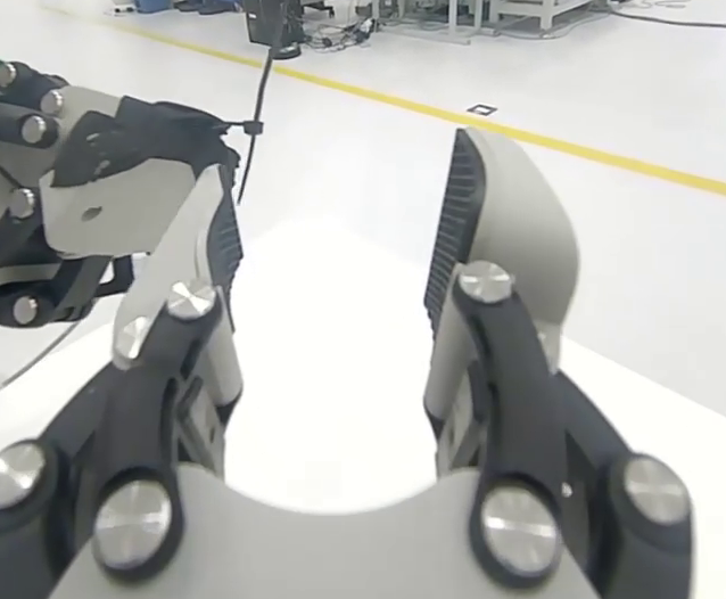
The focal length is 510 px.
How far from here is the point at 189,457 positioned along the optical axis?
0.08 metres

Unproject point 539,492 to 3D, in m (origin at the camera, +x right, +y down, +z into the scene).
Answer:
(0.021, 0.022, 0.072)

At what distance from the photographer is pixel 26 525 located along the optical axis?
6.7cm

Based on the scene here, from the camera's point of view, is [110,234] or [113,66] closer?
[110,234]

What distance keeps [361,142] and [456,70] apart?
3.722 ft

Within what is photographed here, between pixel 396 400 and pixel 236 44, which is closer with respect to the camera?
pixel 396 400

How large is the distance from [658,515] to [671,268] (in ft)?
5.87

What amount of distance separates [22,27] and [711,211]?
17.045 ft

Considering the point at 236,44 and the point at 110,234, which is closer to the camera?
the point at 110,234

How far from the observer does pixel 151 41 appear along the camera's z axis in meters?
3.72

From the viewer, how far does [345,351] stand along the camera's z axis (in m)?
0.51

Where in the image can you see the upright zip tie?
(255, 128)

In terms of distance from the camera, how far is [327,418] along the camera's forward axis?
45.6 cm

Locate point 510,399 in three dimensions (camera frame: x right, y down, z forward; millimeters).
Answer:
(20, 12, 78)

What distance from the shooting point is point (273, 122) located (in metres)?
2.55

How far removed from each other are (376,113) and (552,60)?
4.313ft

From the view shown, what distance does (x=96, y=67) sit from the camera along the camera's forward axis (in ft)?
10.61

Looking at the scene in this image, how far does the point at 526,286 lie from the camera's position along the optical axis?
3.78 inches
